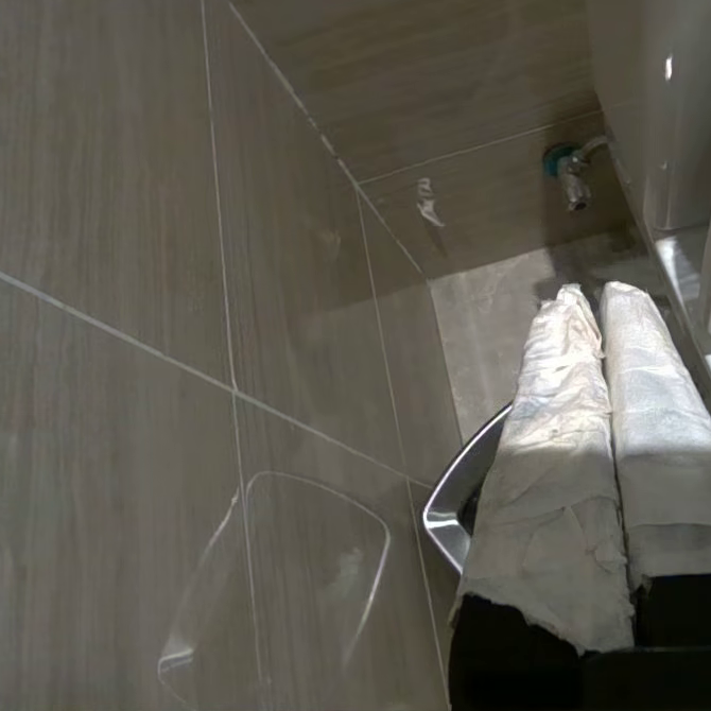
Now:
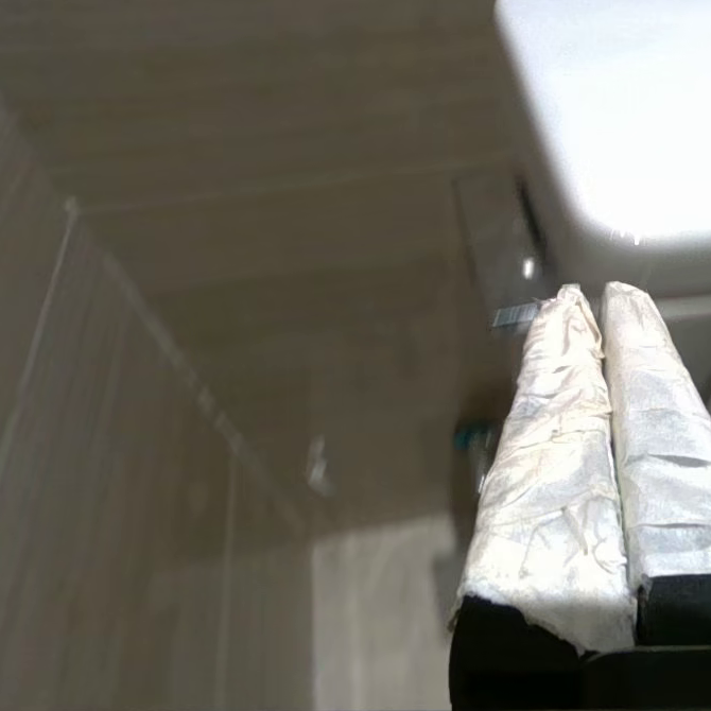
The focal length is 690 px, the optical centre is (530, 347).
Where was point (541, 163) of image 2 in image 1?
out of view
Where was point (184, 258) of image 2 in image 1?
[291, 0]
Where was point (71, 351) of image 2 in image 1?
[229, 86]
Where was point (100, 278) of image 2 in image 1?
[229, 26]
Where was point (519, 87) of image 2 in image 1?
out of view
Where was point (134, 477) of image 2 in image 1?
[294, 196]
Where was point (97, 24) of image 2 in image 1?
out of view
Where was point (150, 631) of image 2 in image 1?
[333, 314]
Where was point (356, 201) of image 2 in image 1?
out of view
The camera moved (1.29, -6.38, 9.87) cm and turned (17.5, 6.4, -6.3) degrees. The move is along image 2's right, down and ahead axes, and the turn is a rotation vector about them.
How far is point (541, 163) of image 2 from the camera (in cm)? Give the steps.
In image 1: out of view, so can't triangulate
Depth by eye ≈ 23.6 cm
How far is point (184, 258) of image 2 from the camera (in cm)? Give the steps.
In image 1: (291, 0)
Lens distortion: small
Without the rotation = (291, 0) rotated by (-17.5, -6.4, 6.3) degrees = (257, 201)
Shift in x = 257 - 184 = 73 px
Pixels from centre = 257 - 530 = -273 px
Depth = (focal length × move right - pixels from centre × move ahead) / shift = (690 × 1.29 - (-273) × 9.87) / 73 = (890.1 - (-2694.51)) / 73 = 3584.61 / 73 = 49.1 cm
